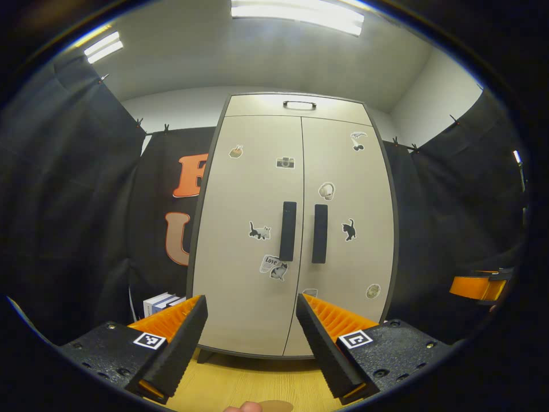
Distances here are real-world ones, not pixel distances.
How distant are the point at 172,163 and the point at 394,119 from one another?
94.33 inches

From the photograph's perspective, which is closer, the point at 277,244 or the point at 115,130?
the point at 277,244

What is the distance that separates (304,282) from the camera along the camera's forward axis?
1.251ft

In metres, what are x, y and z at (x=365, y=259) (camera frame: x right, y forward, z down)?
(0.224, 0.386, 0.143)

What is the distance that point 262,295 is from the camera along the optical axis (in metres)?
0.371

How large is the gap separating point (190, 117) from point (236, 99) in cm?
91.7

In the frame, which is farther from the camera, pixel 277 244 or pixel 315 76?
pixel 315 76

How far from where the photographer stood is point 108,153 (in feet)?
1.877

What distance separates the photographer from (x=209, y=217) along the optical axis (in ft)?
1.379

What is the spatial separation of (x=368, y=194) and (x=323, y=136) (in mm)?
228

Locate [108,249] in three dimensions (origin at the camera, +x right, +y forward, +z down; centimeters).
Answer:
(-76.1, 56.6, 23.0)

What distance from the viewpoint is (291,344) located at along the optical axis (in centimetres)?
33.5

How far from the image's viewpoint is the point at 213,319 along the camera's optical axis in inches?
13.84

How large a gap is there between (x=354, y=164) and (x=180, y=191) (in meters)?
0.847

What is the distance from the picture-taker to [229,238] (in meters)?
0.406

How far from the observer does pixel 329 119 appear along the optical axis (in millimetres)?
524

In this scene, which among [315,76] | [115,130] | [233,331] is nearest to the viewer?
[233,331]

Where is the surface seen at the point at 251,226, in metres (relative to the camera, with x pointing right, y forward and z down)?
(-0.053, 0.415, 0.053)

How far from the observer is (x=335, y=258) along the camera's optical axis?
39.9 centimetres

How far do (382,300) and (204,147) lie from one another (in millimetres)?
1156

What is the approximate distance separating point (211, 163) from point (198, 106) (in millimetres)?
1247

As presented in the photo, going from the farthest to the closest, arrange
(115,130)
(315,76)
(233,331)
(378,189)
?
(315,76)
(115,130)
(378,189)
(233,331)

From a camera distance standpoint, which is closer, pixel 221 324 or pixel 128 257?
pixel 221 324
